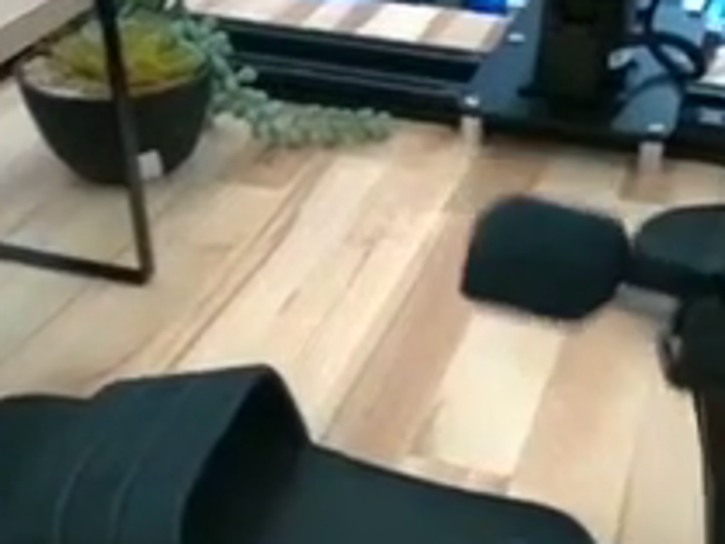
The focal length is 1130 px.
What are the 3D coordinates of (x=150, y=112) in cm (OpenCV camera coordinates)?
(-10.9, -8.2, 62.3)

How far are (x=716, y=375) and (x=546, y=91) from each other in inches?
16.61

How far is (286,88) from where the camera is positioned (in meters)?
0.740

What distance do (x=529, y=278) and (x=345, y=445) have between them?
19.2cm

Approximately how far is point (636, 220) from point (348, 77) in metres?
0.224

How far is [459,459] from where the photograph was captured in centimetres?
44.7

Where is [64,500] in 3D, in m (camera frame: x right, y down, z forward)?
(-0.097, 0.075, 0.373)

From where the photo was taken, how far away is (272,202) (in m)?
0.632

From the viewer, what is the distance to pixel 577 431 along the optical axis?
0.460 meters

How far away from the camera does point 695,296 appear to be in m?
0.285

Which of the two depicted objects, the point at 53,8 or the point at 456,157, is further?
the point at 456,157

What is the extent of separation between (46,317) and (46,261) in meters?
0.048

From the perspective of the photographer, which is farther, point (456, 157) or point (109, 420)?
point (456, 157)

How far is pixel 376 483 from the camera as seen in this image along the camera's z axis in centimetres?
41.6

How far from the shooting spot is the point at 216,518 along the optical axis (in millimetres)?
382

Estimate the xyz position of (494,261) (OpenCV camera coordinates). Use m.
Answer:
(0.034, -0.002, 0.287)

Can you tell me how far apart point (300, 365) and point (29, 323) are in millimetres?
131

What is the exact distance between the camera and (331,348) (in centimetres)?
51.6

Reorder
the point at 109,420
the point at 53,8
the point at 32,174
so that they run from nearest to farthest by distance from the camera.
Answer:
the point at 109,420 → the point at 53,8 → the point at 32,174

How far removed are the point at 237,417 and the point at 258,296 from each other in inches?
6.40

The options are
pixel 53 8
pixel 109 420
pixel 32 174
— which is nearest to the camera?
pixel 109 420

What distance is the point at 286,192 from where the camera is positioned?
2.098 feet

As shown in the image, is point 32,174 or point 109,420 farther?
point 32,174
